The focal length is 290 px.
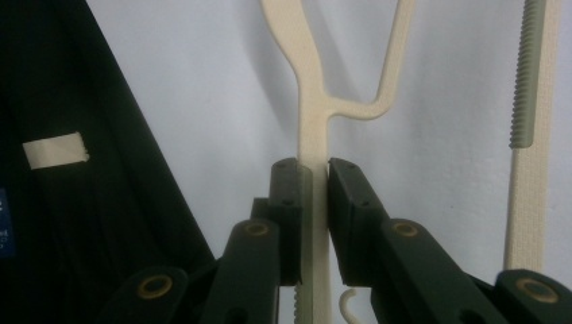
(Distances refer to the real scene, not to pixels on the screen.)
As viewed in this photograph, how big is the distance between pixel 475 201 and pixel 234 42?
0.501 ft

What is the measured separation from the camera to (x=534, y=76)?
89 mm

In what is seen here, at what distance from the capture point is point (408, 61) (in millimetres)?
155

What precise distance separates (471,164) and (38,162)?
29.6cm

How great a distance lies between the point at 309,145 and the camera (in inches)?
3.73

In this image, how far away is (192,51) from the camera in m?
0.155

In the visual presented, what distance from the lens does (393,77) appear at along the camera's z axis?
137 millimetres

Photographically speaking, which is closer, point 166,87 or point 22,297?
point 166,87

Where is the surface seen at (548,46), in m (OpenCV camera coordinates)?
(0.081, -0.036, 0.090)

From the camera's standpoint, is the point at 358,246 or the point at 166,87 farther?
the point at 166,87

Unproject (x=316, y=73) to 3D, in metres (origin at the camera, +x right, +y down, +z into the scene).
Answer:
(0.011, -0.031, 0.102)

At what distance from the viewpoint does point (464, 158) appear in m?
0.154

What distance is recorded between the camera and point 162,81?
155 mm

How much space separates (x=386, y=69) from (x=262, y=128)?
68mm

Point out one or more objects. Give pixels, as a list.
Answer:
- hanger [313,108]

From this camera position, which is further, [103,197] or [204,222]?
[103,197]

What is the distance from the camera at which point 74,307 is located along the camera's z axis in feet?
0.767

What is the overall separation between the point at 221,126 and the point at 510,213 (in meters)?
0.126
